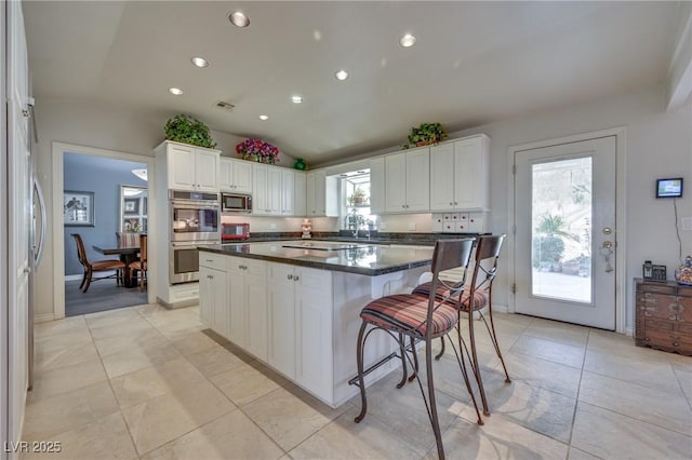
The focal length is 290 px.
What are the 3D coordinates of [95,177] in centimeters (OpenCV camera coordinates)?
(-561, -118, 658)

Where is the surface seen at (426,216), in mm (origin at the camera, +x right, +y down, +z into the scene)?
(1233, -207, 4492)

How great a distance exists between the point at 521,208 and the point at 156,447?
398 centimetres

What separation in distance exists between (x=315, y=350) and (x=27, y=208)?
6.23 ft

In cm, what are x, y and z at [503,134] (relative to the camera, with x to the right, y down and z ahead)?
(198, -121, 370)

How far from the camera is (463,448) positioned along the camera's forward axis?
145 cm

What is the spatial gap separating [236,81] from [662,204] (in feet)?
14.7

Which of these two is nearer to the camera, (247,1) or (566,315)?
(247,1)

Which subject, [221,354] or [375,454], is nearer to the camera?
[375,454]

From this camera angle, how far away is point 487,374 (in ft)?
7.12

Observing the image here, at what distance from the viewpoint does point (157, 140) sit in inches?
167

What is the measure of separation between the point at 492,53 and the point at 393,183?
2098 millimetres

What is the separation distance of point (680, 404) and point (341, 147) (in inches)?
186

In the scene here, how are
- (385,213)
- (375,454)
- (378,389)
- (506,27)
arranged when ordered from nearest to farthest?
1. (375,454)
2. (378,389)
3. (506,27)
4. (385,213)

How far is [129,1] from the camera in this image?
2.19m

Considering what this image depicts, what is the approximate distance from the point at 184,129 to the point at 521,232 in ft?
14.9

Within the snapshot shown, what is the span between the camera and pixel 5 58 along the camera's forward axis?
3.83 feet

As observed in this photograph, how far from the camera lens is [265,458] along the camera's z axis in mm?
1394

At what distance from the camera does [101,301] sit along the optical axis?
4.29 meters

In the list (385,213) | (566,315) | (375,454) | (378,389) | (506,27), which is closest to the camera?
(375,454)

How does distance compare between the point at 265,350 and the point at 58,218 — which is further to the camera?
the point at 58,218

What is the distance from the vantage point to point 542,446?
1467 millimetres

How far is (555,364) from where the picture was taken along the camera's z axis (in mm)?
2311
